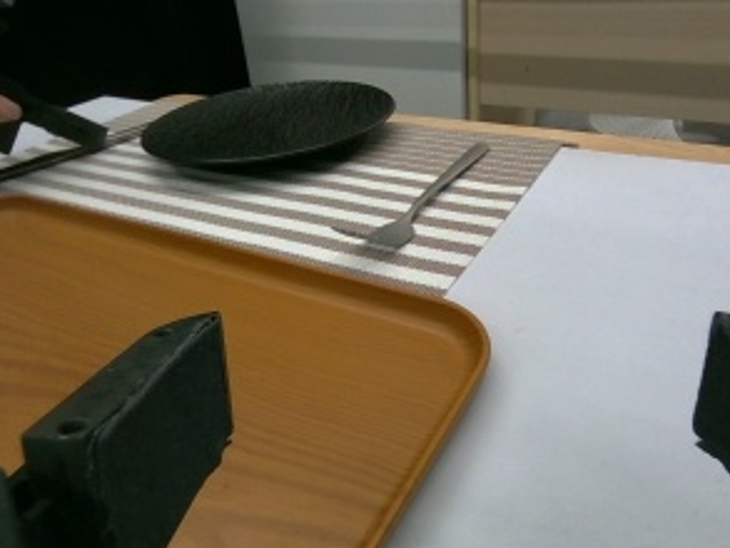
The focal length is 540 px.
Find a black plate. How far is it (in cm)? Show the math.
Location: (265, 123)
Edge pixels: (143, 144), (393, 102)
Span in pixels = sqrt((393 - 143)^2 + (144 - 102)^2) = 254 px
True span: about 20.3 cm
Depth = focal length * true span / span in pixels = 540 * 20.3 / 254 = 43.2 cm
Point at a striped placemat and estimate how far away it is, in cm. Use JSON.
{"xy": [267, 210], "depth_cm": 35.4}
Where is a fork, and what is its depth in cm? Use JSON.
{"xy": [389, 235], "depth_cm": 31.3}
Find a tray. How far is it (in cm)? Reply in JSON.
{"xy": [31, 280], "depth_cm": 29.5}
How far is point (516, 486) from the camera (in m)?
0.175
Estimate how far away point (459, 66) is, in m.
1.442
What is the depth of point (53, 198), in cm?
39.6
